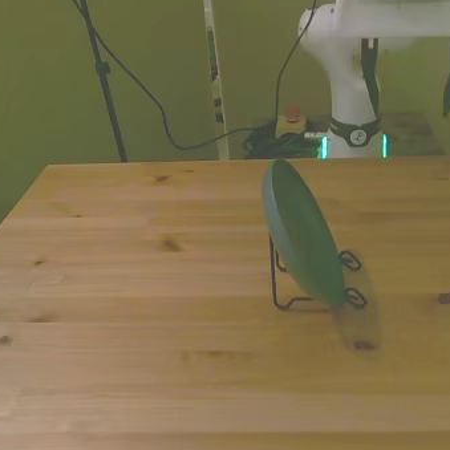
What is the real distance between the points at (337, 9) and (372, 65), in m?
0.080
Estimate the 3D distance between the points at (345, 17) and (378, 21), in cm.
4.0
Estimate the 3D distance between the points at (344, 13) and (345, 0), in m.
0.015
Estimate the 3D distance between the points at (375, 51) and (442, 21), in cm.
8.4
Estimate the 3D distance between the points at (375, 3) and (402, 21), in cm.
4.0
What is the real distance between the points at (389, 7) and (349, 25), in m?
0.051
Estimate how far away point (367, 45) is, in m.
0.638
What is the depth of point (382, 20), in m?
0.619
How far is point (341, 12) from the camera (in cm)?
62.0
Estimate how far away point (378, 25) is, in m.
0.622
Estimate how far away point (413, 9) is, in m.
0.611
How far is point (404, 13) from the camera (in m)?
0.614
